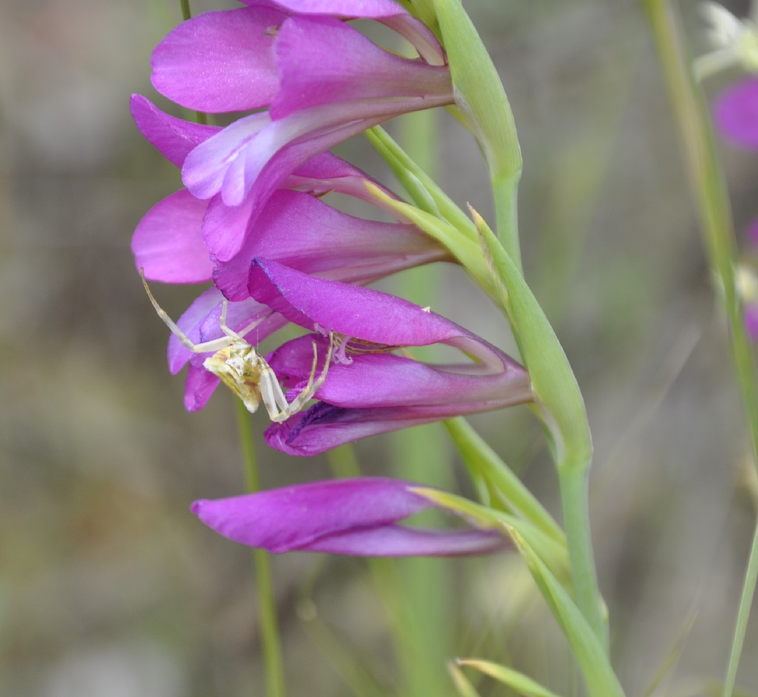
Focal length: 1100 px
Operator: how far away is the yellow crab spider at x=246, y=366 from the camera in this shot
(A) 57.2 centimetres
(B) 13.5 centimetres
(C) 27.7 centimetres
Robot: (B)
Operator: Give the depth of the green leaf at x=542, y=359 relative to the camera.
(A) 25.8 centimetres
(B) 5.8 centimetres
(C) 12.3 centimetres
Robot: (C)
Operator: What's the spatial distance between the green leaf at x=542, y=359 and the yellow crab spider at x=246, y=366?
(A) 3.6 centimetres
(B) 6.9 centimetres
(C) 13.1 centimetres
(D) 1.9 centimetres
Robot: (A)
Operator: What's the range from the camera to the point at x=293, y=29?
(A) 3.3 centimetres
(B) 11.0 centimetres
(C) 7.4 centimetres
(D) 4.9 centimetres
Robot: (B)
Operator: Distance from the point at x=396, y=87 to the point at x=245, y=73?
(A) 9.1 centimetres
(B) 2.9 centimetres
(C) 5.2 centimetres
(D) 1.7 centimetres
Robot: (D)
